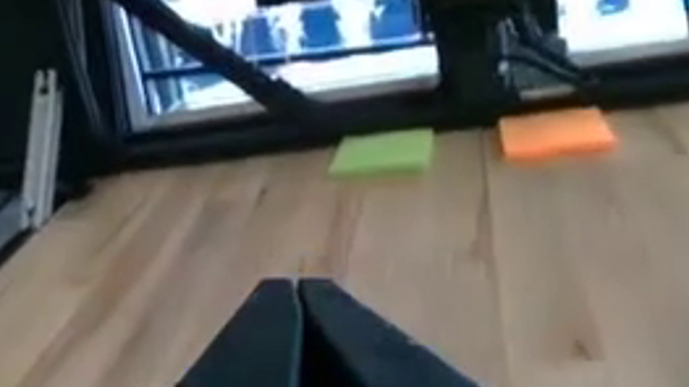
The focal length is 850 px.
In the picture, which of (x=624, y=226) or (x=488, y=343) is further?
(x=624, y=226)

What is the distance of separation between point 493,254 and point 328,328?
1.442 feet

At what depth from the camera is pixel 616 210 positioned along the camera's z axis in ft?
1.797

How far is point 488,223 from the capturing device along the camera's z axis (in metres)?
0.560

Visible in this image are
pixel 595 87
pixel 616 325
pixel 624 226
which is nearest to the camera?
pixel 616 325

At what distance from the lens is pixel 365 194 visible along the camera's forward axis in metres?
0.632

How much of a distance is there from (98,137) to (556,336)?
0.481 metres

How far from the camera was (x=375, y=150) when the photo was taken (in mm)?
699

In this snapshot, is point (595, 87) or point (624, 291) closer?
point (624, 291)

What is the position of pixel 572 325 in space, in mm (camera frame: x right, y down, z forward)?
(111, 65, 443)

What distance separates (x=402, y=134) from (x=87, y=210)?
0.895ft

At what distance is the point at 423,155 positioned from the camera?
2.205 ft

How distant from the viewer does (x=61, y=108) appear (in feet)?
2.446

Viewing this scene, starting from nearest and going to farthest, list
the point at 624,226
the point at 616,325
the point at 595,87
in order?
the point at 616,325 → the point at 624,226 → the point at 595,87

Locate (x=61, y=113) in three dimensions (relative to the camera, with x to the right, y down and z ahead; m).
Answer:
(-0.259, -0.073, 0.747)

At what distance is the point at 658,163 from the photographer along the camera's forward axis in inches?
23.71

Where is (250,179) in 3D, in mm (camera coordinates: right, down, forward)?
(-79, -12, 700)

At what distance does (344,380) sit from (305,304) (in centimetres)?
1.8

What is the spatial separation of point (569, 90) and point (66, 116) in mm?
434

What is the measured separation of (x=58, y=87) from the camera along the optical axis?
74.0cm

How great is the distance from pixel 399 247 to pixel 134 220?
0.760 feet

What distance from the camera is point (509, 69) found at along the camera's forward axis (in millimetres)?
733
